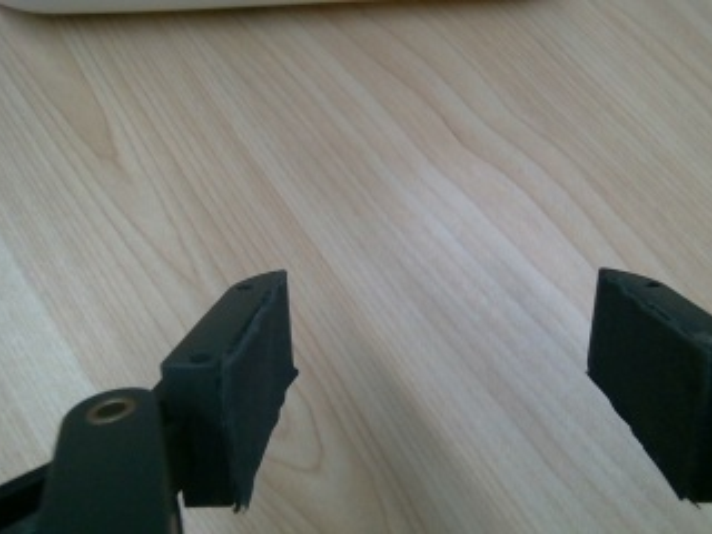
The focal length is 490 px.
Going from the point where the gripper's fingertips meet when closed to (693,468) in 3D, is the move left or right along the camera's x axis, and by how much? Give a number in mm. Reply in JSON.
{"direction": "right", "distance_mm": 31}

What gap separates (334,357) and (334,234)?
41 millimetres

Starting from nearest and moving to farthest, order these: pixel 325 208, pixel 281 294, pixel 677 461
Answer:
pixel 677 461 → pixel 281 294 → pixel 325 208

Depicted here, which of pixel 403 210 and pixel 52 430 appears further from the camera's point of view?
pixel 403 210

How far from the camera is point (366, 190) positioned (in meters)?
0.172

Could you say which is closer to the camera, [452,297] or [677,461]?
[677,461]

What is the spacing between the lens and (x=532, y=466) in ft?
0.476

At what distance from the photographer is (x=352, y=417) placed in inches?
5.76

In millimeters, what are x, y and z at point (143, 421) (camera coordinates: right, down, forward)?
(-27, 20, 64)

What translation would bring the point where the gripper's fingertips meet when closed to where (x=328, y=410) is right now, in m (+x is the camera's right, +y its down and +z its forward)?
(-0.027, 0.036, 0.035)

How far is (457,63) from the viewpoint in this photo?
19.4 centimetres

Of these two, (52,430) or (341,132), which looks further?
(341,132)

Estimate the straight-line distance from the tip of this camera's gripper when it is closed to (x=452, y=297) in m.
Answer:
0.052

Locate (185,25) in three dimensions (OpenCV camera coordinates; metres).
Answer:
(-0.064, -0.091, 0.188)

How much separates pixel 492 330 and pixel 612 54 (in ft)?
0.465

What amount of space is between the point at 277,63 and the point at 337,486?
150mm

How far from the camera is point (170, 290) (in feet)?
0.508

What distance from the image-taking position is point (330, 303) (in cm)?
15.7

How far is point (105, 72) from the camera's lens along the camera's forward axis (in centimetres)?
17.9

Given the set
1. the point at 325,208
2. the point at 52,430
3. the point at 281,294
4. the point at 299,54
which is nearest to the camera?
the point at 281,294

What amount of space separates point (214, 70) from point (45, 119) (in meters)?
0.058

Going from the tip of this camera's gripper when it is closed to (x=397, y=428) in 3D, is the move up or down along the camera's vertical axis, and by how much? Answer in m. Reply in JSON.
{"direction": "down", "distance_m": 0.042}

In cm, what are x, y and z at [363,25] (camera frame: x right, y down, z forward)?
(0.4, -9.8, 19.6)

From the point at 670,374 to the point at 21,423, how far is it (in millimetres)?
158

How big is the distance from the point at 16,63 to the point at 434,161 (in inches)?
5.86

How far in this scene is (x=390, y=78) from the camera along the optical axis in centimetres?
18.9

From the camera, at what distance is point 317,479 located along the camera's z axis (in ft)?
0.459
